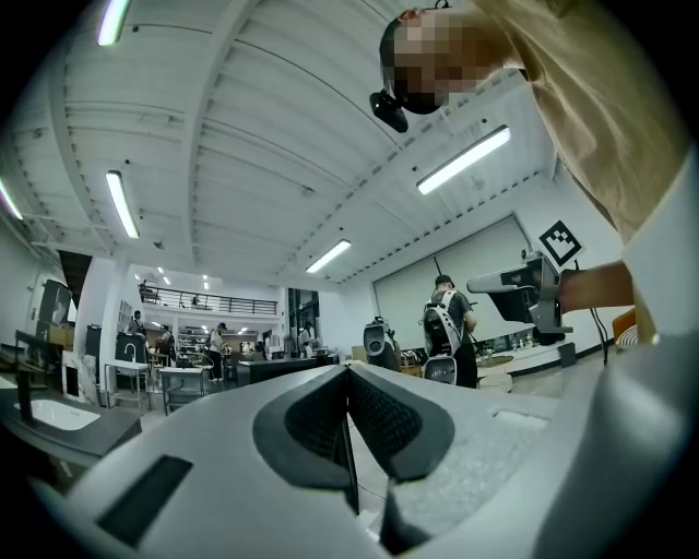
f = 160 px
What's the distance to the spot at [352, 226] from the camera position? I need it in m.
2.636
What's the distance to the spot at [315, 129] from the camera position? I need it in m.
1.198
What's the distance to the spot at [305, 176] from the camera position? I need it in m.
1.670
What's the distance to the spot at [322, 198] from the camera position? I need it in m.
2.017
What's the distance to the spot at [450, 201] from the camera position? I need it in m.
2.315
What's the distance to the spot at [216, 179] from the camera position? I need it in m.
1.392
